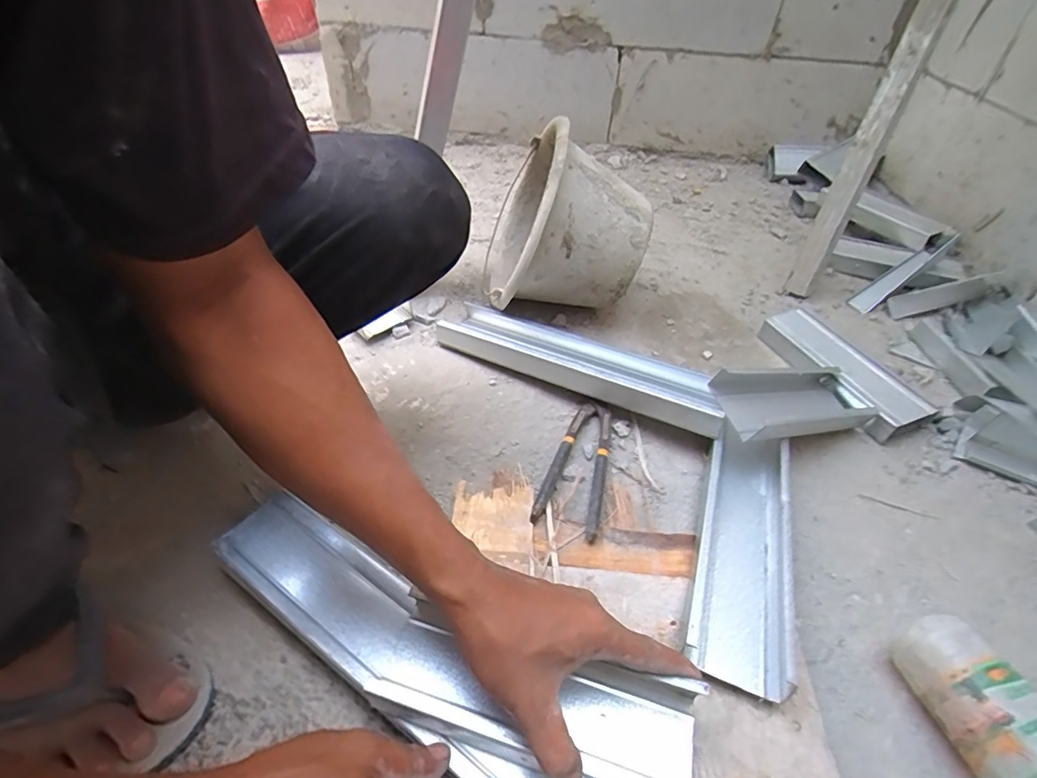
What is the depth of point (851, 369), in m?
0.66
